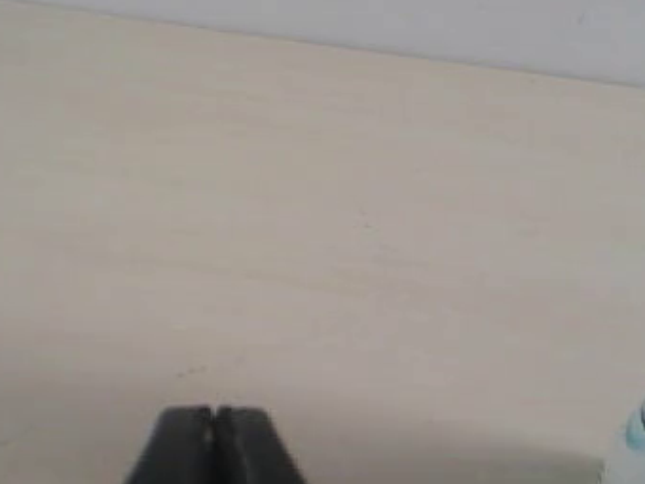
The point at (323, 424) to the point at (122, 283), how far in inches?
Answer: 4.4
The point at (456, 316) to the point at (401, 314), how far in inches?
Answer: 1.0
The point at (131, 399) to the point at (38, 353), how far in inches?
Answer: 1.7
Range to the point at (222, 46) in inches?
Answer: 24.6
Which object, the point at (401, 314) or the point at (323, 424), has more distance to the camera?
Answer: point at (401, 314)
